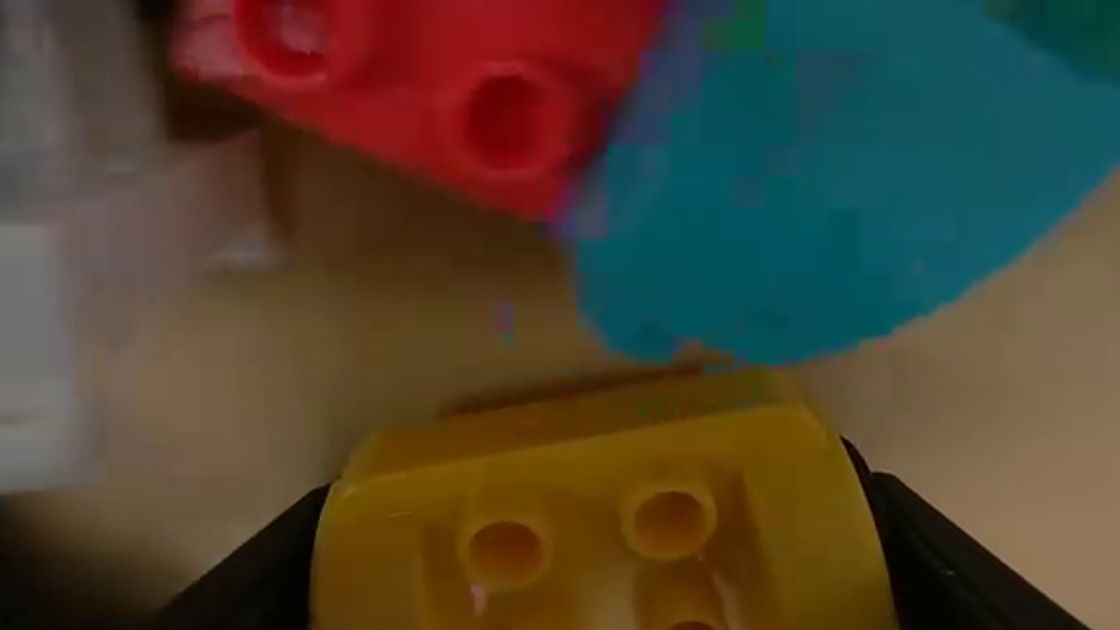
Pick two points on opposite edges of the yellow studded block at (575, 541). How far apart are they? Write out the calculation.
Physical span: about 5.5 cm
Endpoints: (316, 541), (877, 541)
Span in pixels = 877 - 316 = 561 px
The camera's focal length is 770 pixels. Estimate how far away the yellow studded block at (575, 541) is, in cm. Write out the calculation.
Depth = focal length * physical span / span in pixels = 770 * 5.5 / 561 = 7.5 cm
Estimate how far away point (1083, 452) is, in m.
0.117
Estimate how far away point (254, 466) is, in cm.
9.8
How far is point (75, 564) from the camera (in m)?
0.101
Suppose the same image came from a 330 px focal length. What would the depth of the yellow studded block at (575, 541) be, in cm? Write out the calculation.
Depth = focal length * physical span / span in pixels = 330 * 5.5 / 561 = 3.2 cm
